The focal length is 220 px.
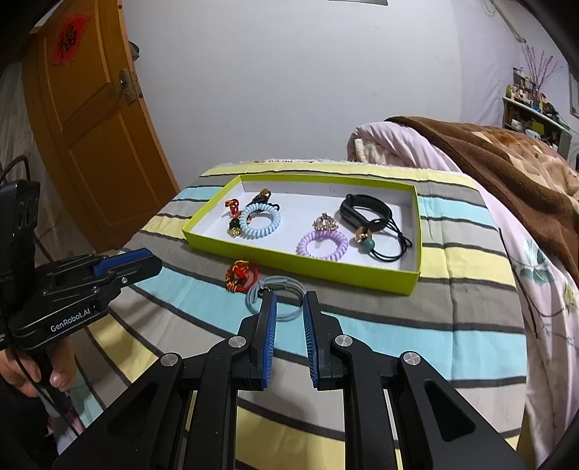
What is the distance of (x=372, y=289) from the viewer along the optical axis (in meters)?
0.19

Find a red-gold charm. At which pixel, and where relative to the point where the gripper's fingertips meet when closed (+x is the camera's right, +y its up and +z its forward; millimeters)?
(240,275), offset (-49, 3, 89)

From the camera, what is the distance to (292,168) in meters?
0.41

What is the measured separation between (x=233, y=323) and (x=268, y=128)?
4.003 ft

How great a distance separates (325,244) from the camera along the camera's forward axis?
0.803ft

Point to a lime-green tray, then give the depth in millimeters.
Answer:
[289,260], 208 millimeters

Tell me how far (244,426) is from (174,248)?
0.831 feet

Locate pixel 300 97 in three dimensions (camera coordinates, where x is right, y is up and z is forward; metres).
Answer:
(0.072, 0.812, 1.054)

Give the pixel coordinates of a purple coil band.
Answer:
[321,246]

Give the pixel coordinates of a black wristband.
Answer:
[366,212]

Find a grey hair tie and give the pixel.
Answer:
(275, 294)

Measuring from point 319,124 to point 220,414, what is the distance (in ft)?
4.47

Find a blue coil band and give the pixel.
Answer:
(260, 219)

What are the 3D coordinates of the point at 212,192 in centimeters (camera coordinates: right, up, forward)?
(-14.4, 9.6, 40.3)

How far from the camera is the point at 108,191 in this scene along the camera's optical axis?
956mm

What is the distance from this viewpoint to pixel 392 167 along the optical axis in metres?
0.35

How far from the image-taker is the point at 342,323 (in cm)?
17.6

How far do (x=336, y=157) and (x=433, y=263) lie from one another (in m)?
1.26

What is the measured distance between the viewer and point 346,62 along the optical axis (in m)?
0.91

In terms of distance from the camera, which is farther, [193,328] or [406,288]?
[193,328]

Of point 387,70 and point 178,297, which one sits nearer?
point 178,297

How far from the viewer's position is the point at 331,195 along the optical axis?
31.2 centimetres

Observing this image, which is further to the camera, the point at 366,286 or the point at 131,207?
the point at 131,207
